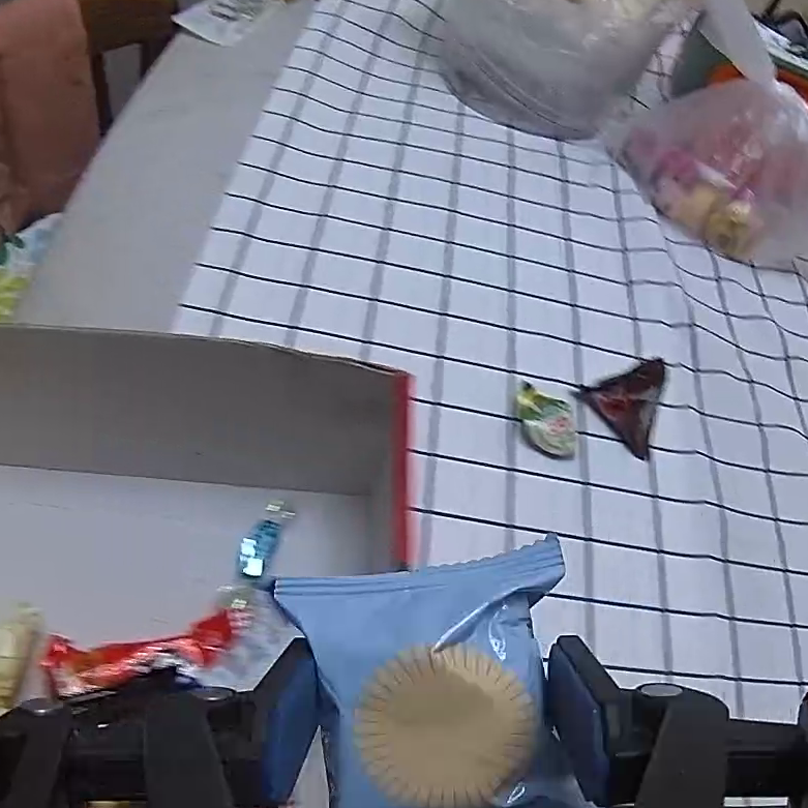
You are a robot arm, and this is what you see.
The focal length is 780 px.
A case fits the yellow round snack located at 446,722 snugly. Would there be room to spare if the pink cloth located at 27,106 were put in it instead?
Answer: no
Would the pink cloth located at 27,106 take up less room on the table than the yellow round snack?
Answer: no
